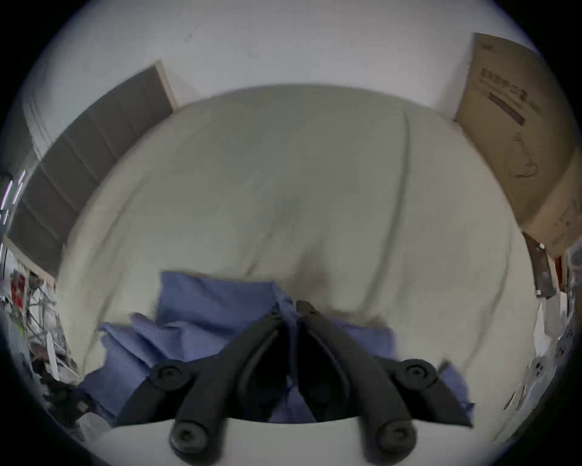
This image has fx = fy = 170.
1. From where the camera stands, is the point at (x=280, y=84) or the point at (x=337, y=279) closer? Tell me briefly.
the point at (x=337, y=279)
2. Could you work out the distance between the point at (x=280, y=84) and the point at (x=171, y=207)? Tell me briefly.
~0.725 meters
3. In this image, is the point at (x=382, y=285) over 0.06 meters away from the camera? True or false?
true
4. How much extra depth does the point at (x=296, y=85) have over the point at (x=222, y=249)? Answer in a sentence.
It's 0.375 meters deeper.
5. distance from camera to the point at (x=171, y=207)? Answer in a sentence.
I'd say 0.253 meters.
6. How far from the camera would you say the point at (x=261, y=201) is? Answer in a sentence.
I'd say 0.229 meters.
